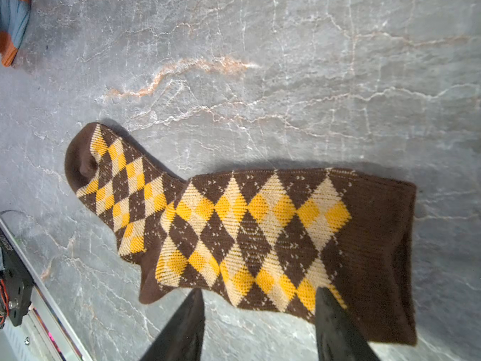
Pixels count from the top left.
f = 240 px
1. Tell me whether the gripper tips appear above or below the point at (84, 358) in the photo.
Above.
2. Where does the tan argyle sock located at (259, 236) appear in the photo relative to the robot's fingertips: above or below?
Above.
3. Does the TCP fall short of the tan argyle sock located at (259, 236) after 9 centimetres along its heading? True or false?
False.
